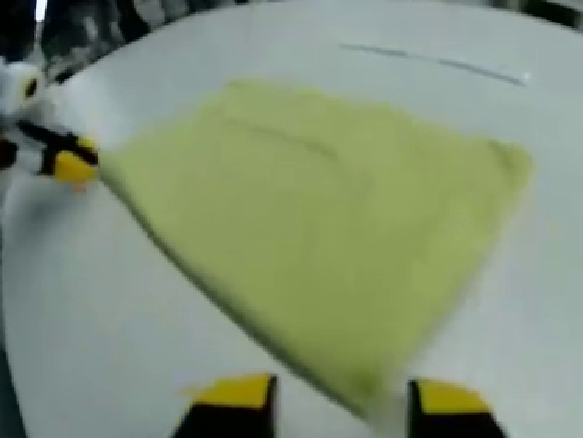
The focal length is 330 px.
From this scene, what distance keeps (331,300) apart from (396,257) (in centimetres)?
4.2

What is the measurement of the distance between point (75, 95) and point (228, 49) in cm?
55.4

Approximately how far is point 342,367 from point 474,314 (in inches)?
2.76

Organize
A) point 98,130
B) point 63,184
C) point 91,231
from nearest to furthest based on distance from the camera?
point 91,231
point 63,184
point 98,130

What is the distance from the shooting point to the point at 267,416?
0.08 meters

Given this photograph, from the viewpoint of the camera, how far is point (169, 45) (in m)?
0.89

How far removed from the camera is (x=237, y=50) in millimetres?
587

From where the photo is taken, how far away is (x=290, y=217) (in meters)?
0.21

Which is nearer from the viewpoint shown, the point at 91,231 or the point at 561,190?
the point at 561,190

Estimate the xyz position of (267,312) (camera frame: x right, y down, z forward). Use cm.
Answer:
(-1.3, 4.9, 16.6)

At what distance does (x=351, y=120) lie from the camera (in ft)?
0.92

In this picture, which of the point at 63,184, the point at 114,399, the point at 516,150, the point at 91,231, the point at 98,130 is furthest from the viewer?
the point at 98,130

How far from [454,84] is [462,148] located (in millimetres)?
147

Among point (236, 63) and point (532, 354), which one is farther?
point (236, 63)

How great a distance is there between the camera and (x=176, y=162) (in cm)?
29.9

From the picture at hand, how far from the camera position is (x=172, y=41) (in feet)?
3.13

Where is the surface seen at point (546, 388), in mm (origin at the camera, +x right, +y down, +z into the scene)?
(112, 78, 100)

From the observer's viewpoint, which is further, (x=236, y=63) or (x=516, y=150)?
(x=236, y=63)

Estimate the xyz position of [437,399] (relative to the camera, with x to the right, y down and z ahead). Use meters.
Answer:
(0.042, 0.055, 0.081)

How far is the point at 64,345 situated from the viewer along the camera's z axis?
6.90 inches

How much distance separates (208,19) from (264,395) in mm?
1474

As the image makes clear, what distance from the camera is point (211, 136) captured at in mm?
316

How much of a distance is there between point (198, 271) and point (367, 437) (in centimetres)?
13.5
